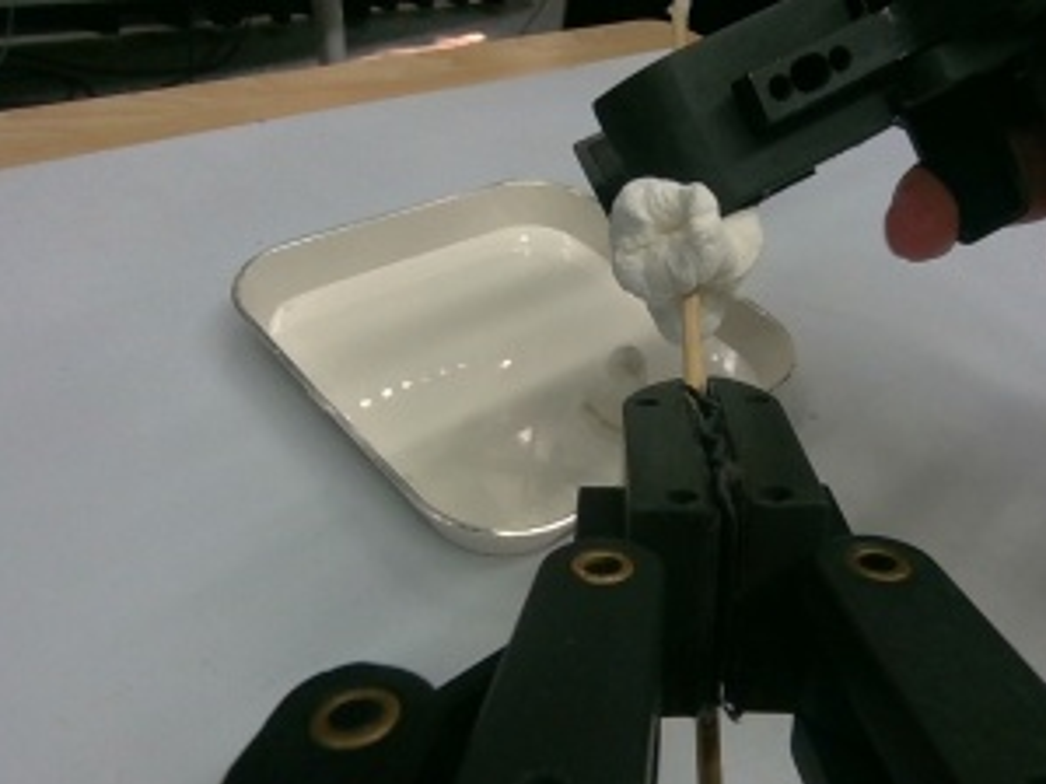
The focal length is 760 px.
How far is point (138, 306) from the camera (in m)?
0.257
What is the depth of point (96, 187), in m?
0.302
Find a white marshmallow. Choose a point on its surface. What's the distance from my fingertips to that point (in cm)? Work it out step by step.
Where the fingertips would meet: at (687, 471), depth ≈ 11.4 cm
White marshmallow: at (687, 253), depth ≈ 9.7 cm
Ahead = object depth - fingertip depth = 9.7 - 11.4 = -1.7 cm
Right of the fingertips ≈ -0.1 cm
Down from the fingertips ≈ -2.9 cm
Total distance = √(ahead² + right² + down²) = √((-1.7)² + (-0.1)² + (-2.9)²) = 3.4 cm
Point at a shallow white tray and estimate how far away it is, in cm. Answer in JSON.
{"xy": [460, 334], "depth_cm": 27.1}
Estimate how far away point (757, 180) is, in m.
0.099
